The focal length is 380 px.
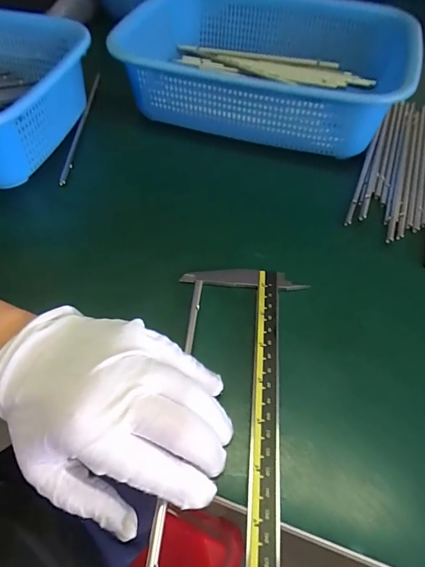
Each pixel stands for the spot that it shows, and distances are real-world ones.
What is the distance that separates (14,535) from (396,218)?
38.7 cm

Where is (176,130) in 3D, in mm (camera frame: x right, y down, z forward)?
(-37, -156, 387)

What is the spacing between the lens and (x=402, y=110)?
40.4cm

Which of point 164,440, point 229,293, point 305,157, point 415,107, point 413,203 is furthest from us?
point 415,107

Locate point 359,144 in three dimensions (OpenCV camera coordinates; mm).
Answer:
(142, -134, 365)

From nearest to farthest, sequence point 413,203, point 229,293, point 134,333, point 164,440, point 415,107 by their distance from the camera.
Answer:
point 164,440
point 134,333
point 229,293
point 413,203
point 415,107

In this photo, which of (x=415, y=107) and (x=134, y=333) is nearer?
(x=134, y=333)

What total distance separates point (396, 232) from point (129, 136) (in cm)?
27.2

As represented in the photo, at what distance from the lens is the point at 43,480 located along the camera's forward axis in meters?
0.192

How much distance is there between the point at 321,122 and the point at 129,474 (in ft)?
1.033

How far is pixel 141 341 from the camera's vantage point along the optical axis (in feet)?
0.677

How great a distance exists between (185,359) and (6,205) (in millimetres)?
235

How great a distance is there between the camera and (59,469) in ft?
0.635

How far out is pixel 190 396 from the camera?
19.7 cm

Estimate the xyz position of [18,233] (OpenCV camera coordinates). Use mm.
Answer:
(-172, -44, 334)

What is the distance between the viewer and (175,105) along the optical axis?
1.243 feet

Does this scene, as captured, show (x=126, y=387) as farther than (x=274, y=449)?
No

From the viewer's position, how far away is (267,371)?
24.0 centimetres

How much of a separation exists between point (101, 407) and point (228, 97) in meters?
0.297

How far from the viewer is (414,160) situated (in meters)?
0.370

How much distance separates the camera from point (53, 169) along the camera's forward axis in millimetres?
346

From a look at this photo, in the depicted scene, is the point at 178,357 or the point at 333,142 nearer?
the point at 178,357

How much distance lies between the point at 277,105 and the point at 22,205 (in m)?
0.246
